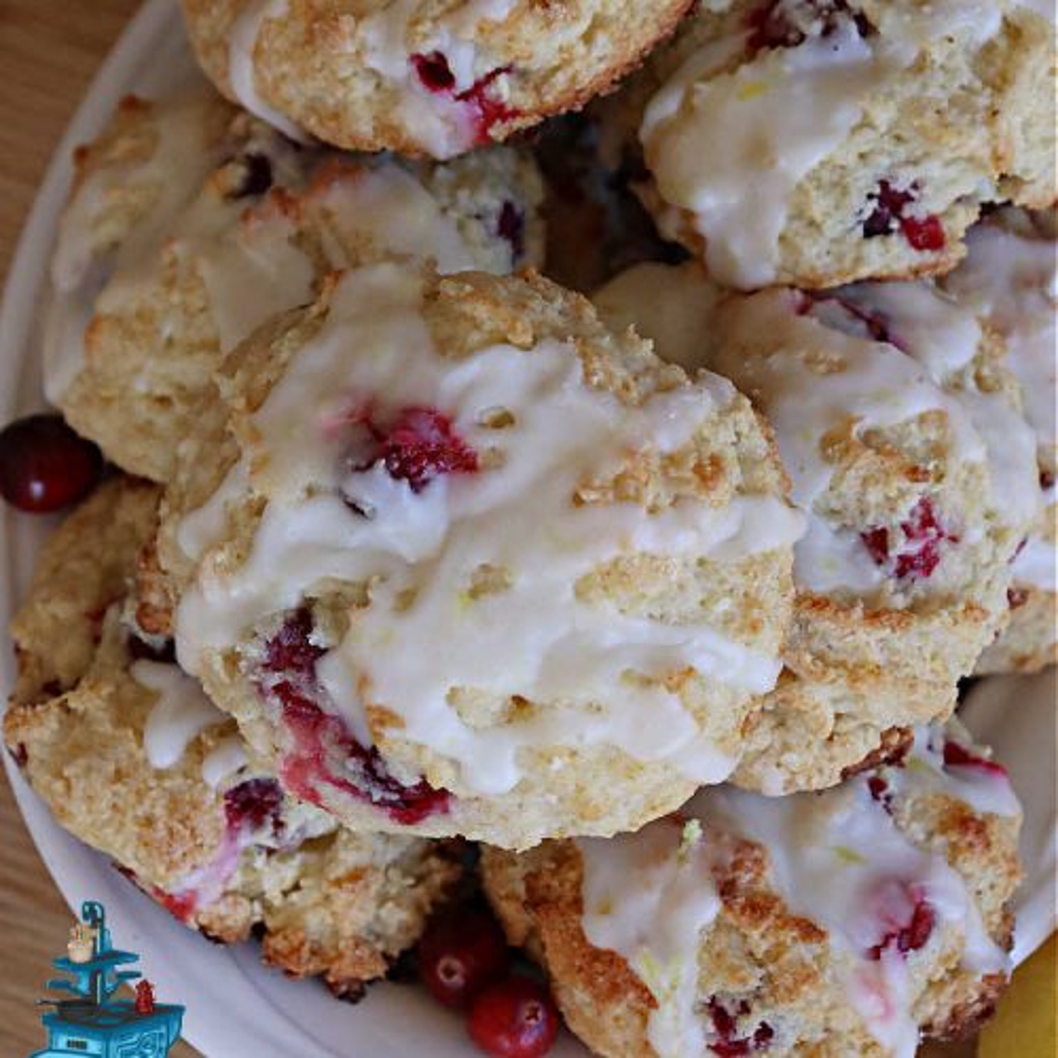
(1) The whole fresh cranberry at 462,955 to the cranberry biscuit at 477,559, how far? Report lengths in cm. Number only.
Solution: 10.4
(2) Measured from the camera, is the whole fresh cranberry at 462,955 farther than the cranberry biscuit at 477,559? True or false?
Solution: true
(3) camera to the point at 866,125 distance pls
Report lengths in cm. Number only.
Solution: 34.4
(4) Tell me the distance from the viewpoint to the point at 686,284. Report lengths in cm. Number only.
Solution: 37.1
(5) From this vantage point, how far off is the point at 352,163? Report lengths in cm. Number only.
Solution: 36.8
